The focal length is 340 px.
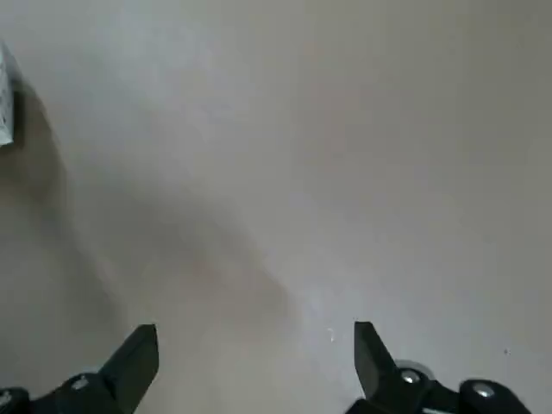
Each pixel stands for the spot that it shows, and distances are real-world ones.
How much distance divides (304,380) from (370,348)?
0.15 metres

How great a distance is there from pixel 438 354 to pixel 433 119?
7.71 inches

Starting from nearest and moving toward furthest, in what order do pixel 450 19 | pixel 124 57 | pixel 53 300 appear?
pixel 53 300 → pixel 124 57 → pixel 450 19

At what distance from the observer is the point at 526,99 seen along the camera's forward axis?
307mm

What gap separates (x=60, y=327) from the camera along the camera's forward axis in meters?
0.23

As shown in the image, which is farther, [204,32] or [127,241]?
[204,32]

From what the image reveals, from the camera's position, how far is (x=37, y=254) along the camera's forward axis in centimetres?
23.9

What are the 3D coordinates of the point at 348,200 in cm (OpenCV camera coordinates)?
(5.8, -0.6, 27.2)

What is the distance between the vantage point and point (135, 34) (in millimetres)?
273

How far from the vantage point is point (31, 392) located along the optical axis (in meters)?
0.23

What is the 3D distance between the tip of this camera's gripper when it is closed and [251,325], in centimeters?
10.0

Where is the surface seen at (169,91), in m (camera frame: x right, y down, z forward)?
(-0.087, -0.094, 0.269)

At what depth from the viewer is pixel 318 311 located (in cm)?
25.6

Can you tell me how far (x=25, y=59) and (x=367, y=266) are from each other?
0.32m

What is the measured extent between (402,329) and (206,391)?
15.5cm

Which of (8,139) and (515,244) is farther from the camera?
(515,244)

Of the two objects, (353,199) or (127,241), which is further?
(353,199)

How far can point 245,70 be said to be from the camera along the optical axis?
27.9 centimetres

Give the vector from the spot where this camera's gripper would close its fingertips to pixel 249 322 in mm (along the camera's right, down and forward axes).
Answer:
(-12, 30, 94)

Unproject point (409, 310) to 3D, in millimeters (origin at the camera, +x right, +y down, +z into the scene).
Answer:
(105, 81, 264)

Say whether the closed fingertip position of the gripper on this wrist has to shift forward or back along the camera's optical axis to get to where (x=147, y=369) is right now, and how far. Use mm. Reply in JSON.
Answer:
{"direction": "back", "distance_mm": 26}

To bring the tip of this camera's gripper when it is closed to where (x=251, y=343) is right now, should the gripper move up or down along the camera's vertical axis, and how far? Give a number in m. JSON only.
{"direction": "down", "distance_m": 0.046}

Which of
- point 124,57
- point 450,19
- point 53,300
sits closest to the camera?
point 53,300

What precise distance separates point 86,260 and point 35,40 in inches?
7.10

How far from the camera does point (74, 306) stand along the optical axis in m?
0.24

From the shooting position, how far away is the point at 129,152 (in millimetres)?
258

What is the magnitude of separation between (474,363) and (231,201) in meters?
0.23
